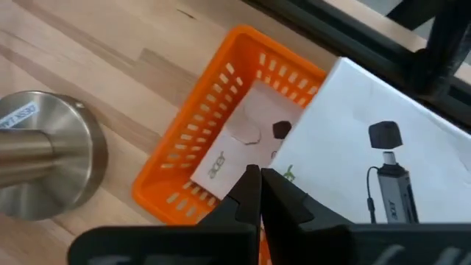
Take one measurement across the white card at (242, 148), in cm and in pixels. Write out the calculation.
Actual span ≈ 9.2 cm
Endpoints: (212, 194), (280, 94)
Span in pixels = sqrt((280 - 212)^2 + (194 - 94)^2) = 121 px
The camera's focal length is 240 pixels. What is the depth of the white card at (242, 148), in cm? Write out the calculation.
Depth = focal length * actual span / span in pixels = 240 * 9.2 / 121 = 18.2 cm
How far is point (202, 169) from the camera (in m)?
0.185
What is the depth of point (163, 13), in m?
0.188
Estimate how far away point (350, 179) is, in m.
0.108
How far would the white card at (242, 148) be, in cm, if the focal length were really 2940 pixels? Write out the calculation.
Depth = focal length * actual span / span in pixels = 2940 * 9.2 / 121 = 223.5 cm
